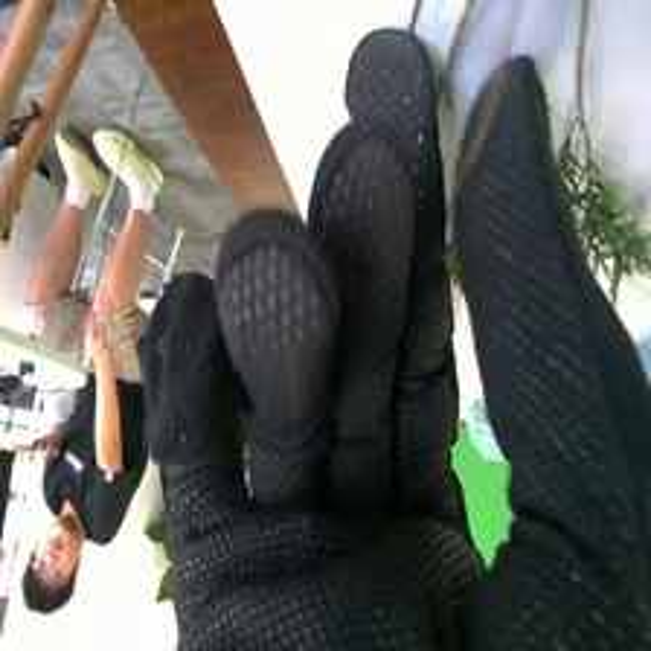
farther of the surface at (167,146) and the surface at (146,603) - The surface at (146,603).
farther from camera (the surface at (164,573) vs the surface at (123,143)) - The surface at (164,573).
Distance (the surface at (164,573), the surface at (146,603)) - 0.17m.
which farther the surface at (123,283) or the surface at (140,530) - The surface at (140,530).
